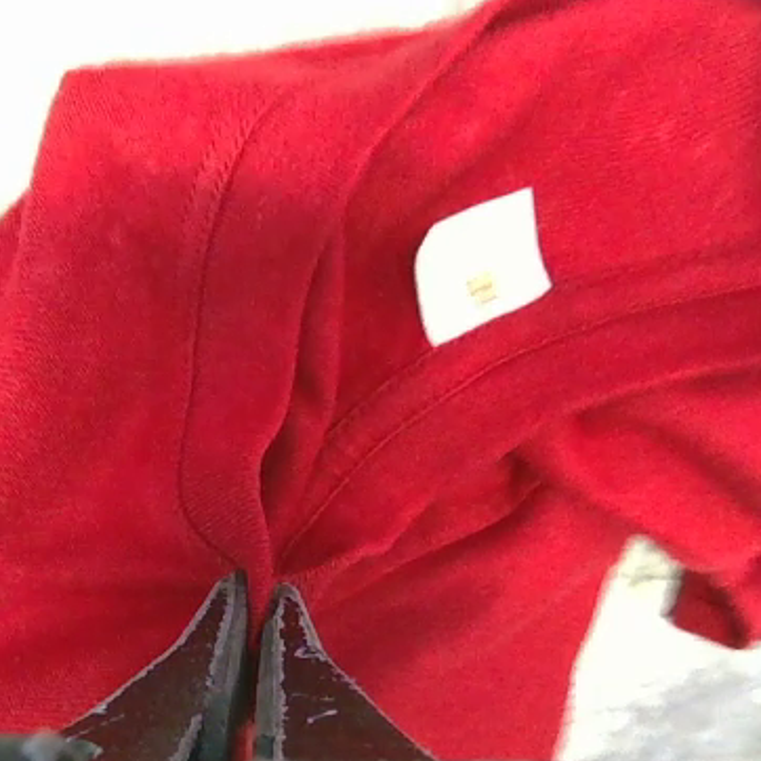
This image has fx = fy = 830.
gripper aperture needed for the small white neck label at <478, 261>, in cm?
2.6 centimeters
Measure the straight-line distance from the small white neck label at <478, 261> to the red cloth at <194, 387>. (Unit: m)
0.061 meters
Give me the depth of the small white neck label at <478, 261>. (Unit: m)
0.163 meters
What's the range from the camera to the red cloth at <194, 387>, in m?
0.159 meters
